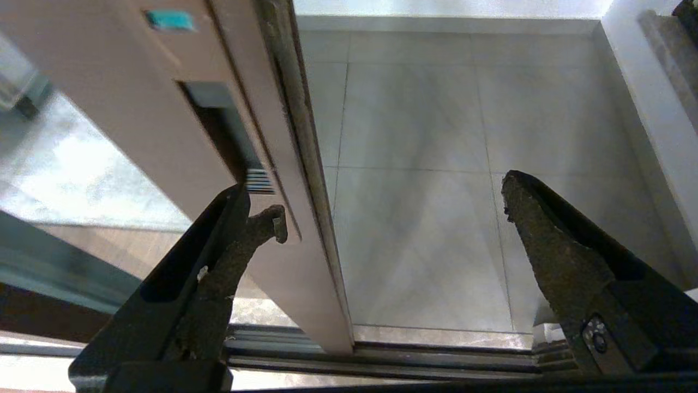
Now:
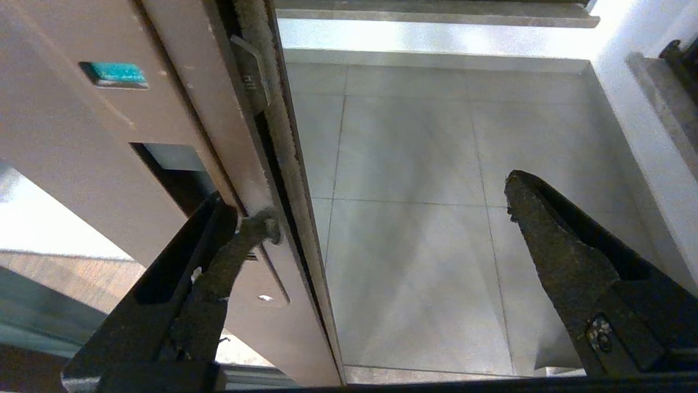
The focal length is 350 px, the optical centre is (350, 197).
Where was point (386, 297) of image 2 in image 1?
[392, 261]
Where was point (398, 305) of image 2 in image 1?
[404, 268]
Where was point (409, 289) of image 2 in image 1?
[414, 252]
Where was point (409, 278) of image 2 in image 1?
[414, 242]
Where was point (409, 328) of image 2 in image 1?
[414, 289]
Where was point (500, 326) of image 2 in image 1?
[502, 286]
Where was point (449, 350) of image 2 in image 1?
[452, 309]
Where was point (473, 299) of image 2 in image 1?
[475, 261]
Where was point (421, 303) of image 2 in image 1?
[426, 266]
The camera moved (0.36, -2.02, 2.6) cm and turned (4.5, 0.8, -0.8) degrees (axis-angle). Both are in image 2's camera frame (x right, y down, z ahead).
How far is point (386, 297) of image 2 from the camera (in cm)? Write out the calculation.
Same point in image 1: (392, 261)
Lens distortion: small
Without the rotation = (392, 261) rotated by (-4.5, -0.8, 0.8) degrees = (387, 290)
Shift in y = 290 − 297 = -7 px, too small to triangulate
Depth ≈ 122.5 cm
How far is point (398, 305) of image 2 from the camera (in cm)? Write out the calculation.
Same point in image 1: (404, 268)
Lens distortion: small
Without the rotation = (404, 268) rotated by (-4.5, -0.8, 0.8) degrees = (399, 298)
Shift in y = 298 − 305 = -7 px, too small to triangulate
Depth ≈ 121.0 cm
